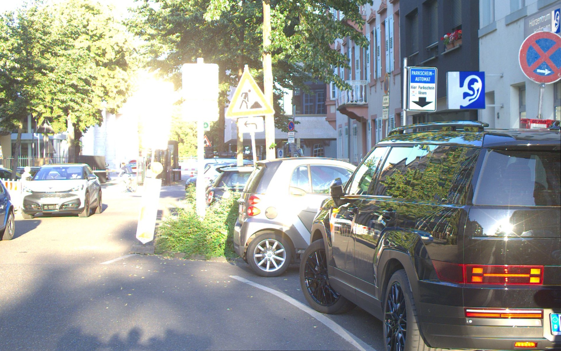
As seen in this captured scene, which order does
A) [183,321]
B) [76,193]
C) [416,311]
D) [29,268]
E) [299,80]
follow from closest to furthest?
1. [416,311]
2. [183,321]
3. [29,268]
4. [76,193]
5. [299,80]

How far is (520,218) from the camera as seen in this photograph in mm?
5950

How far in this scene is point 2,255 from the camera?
1638 centimetres

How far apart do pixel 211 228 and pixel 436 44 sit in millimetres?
14281

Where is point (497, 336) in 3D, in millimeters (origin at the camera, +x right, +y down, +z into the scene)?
(1312, 979, 5998)

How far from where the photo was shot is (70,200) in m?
28.7

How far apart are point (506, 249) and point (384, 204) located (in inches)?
72.4

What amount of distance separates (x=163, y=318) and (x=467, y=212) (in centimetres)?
425

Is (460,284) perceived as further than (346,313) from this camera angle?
No

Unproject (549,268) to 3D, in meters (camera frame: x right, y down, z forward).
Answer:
(1.63, 0.58, 6.03)

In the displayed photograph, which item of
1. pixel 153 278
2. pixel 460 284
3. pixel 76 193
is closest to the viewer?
pixel 460 284

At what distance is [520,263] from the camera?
233 inches

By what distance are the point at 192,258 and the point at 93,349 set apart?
25.5ft

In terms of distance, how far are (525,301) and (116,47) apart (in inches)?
2518

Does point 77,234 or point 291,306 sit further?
point 77,234

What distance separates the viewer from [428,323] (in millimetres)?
6377

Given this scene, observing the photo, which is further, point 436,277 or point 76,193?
point 76,193

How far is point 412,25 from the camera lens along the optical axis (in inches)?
1226

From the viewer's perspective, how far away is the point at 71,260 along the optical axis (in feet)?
51.0

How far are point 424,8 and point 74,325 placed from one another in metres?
22.1

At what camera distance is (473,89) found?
70.1 ft

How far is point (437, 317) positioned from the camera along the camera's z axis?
6206 millimetres

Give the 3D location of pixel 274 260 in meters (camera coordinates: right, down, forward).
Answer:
(-0.06, 1.13, 12.85)
